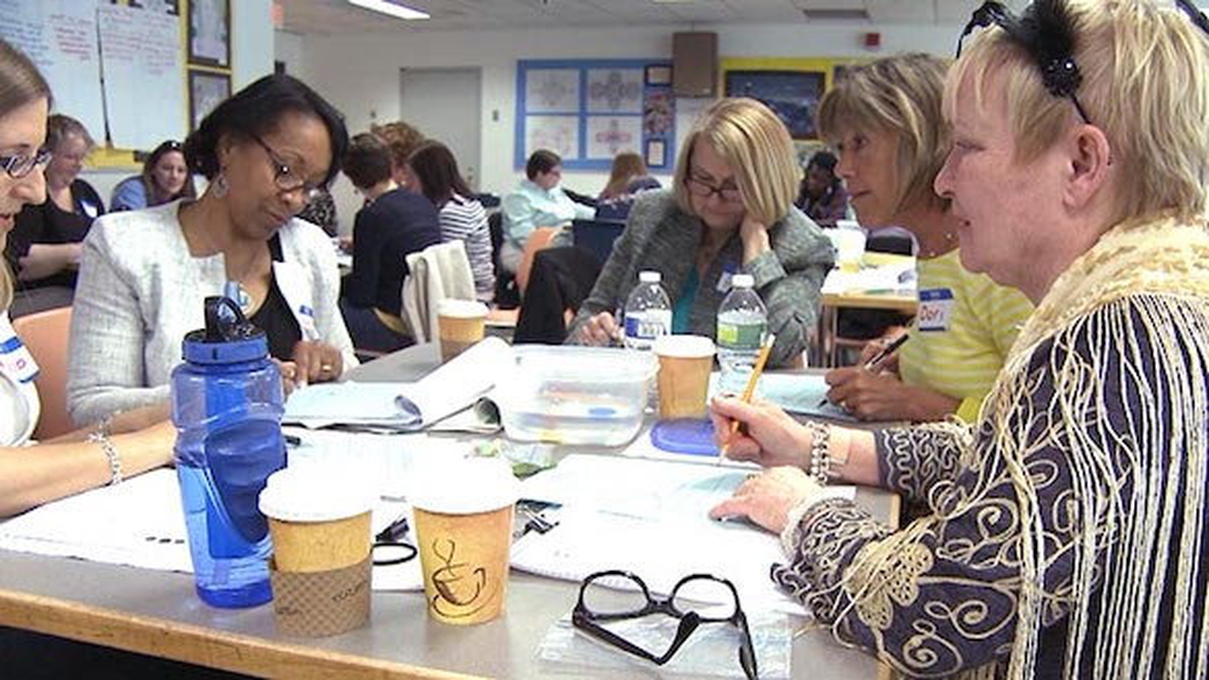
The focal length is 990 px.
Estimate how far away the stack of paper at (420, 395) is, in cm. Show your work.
Edge pixels: (284, 421), (514, 358)
Real size ≈ 38.9 cm
Apparent size = √((514 − 284)² + (421 − 358)²) = 238 px
Distance from the camera = focal length × real size ÷ apparent size = 990 × 38.9 ÷ 238 = 161.8 cm
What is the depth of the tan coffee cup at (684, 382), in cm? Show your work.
Edge pixels: (683, 334), (683, 418)
Real size ≈ 13.8 cm
Apparent size = 418 − 334 = 84 px
Distance from the camera = focal length × real size ÷ apparent size = 990 × 13.8 ÷ 84 = 162.6 cm
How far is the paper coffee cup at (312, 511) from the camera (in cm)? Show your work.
Edge pixels: (259, 501), (377, 501)
Real size ≈ 10.0 cm
Apparent size = 377 − 259 = 118 px
Distance from the camera = focal length × real size ÷ apparent size = 990 × 10.0 ÷ 118 = 83.9 cm
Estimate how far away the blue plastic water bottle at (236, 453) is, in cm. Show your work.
Edge pixels: (224, 297), (236, 609)
Real size ≈ 29.6 cm
Apparent size = √((236 − 224)² + (609 − 297)²) = 312 px
Distance from the camera = focal length × real size ÷ apparent size = 990 × 29.6 ÷ 312 = 93.9 cm
